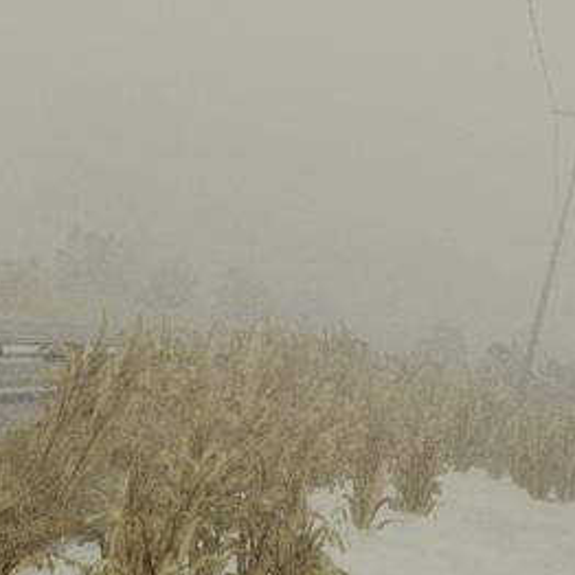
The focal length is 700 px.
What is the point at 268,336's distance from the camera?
53.5 ft

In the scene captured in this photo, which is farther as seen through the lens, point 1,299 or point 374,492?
point 1,299

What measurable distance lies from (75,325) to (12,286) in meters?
4.28

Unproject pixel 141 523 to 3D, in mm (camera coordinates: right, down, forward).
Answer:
(-901, 1379, 4844)

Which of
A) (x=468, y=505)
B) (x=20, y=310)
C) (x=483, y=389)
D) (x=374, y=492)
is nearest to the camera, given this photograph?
(x=374, y=492)

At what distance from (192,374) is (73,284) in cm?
3161

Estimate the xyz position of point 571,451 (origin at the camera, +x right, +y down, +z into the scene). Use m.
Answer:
(5.61, 3.00, 14.89)

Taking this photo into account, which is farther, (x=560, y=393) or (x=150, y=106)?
(x=150, y=106)

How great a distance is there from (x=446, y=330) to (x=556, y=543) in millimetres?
24110

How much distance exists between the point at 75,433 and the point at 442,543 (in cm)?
701

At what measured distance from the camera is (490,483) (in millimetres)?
16199

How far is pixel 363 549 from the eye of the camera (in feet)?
33.7

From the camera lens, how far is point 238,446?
953cm

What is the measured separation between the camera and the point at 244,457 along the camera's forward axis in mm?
7455

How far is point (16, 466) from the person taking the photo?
7.68 meters

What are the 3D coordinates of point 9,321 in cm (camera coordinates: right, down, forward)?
(-741, 68, 1963)

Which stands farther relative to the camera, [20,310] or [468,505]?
[20,310]

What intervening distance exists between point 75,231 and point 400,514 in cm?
2902

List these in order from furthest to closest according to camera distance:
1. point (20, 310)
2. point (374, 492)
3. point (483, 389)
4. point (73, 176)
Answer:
1. point (73, 176)
2. point (20, 310)
3. point (483, 389)
4. point (374, 492)

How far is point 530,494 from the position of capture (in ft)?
48.4
